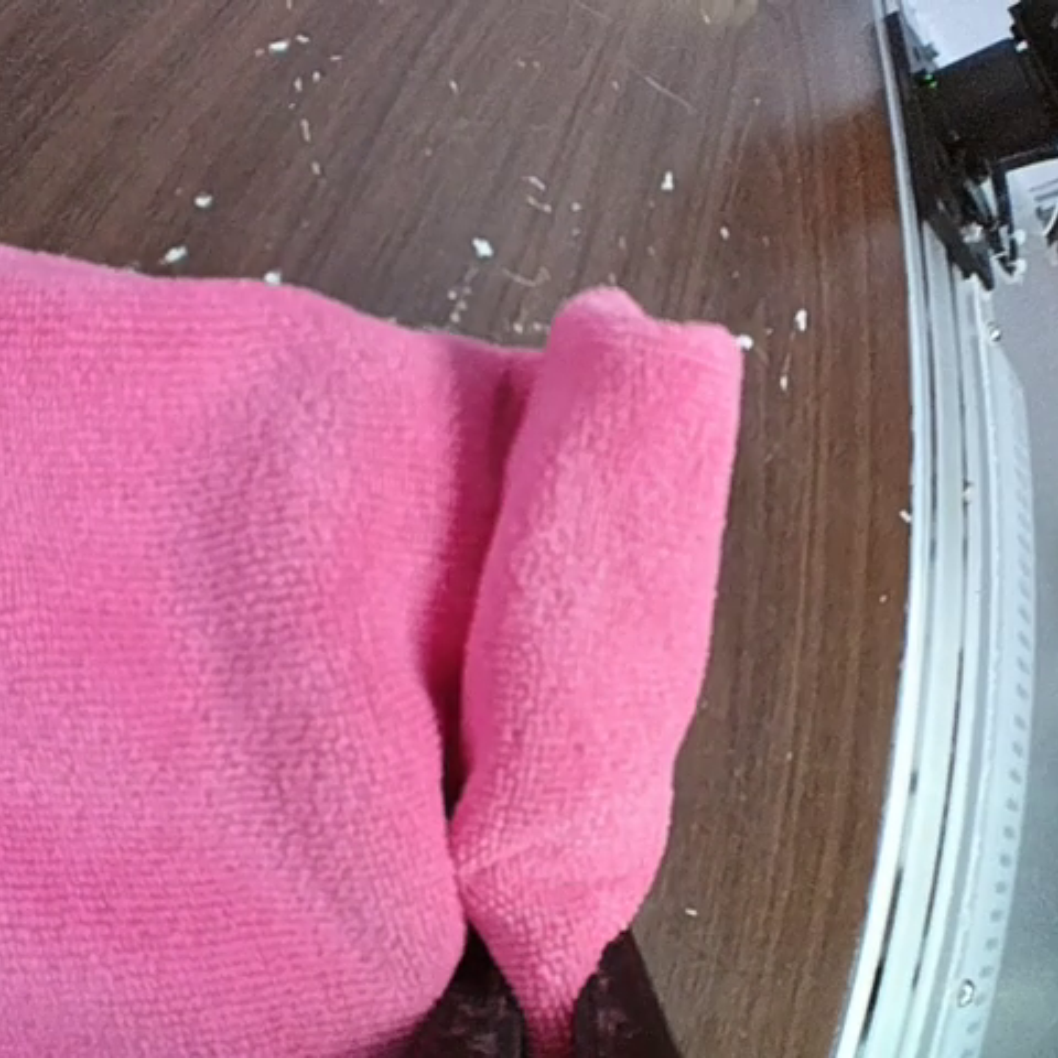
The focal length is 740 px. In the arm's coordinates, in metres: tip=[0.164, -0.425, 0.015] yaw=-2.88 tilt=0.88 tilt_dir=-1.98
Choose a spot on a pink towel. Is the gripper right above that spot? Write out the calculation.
Pink towel: pixel (195, 567)
Spot straight below the gripper: (501, 918)
Error right in the image ≈ -0.050 m
Error up in the image ≈ 0.044 m
Image right, in the arm's axes = (cos(yaw), sin(yaw)) = (cos(-2.88), sin(-2.88)) = (-0.966, -0.259)
Image up, in the arm's axes = (-sin(yaw), cos(yaw)) = (0.259, -0.966)
Move = error right × image right + error up × image up = -0.050 × (-0.966, -0.259) + 0.044 × (0.259, -0.966) = (0.060, -0.030) m
Goal = tip + move = (0.164, -0.425) + (0.060, -0.030) = (0.224, -0.455) m
Distance to move = √(0.060² + (-0.030)²) = 0.067 m
Lined up (within 0.02 m)? 0.067 ≥ 0.02, so no
